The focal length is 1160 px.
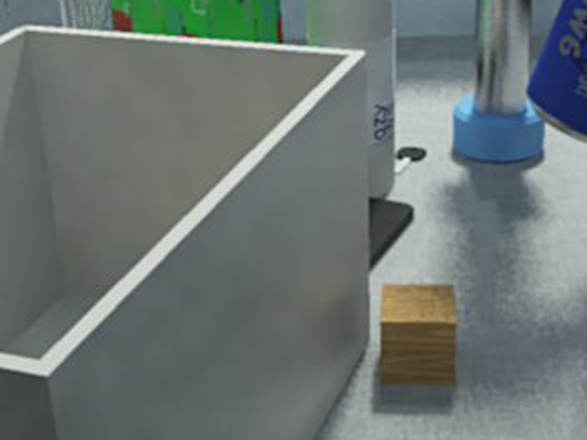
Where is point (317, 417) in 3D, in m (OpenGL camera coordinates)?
(0.012, -0.099, -0.578)

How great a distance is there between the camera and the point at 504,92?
851 mm

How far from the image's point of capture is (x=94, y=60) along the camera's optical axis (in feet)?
2.072

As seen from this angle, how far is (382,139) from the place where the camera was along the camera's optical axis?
0.808 metres

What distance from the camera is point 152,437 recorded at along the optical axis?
0.400 meters

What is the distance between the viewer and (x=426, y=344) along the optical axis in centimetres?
60.1

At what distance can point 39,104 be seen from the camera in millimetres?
658

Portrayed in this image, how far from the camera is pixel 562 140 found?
2.952 feet

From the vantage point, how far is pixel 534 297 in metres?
0.689

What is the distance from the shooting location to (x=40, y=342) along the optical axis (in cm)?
66.2
